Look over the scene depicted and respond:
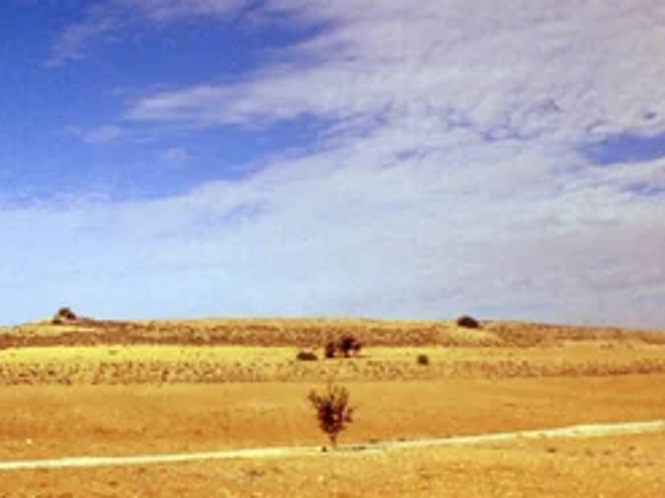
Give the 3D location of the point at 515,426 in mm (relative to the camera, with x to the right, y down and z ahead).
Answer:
(7522, 7396, 42821)

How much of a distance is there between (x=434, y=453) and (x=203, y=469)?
803cm

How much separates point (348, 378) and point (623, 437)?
26073 millimetres

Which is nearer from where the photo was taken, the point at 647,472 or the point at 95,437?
the point at 647,472

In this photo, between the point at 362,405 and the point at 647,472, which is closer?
the point at 647,472

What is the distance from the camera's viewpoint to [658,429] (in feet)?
137

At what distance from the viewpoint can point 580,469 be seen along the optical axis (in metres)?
30.2

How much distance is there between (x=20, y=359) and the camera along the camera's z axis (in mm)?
69852

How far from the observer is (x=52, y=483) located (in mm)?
27470

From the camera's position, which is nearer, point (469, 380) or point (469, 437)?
point (469, 437)

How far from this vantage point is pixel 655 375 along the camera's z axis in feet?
228

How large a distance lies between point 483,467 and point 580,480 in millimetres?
3012

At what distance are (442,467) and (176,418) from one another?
16.3 meters

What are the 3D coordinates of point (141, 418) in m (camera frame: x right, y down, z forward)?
(-8.04, 7.17, 42.90)

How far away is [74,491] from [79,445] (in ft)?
33.2

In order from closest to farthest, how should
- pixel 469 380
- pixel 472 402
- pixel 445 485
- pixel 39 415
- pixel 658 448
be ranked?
pixel 445 485, pixel 658 448, pixel 39 415, pixel 472 402, pixel 469 380

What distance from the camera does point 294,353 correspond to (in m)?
79.6

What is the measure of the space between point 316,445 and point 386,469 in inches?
287

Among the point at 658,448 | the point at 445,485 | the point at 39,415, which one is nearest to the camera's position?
the point at 445,485

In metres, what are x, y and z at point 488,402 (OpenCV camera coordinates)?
(7.62, 7.60, 50.90)

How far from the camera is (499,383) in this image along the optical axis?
202 ft

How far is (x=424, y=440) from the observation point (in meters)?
38.8

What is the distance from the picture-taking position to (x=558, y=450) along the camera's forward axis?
33925 millimetres
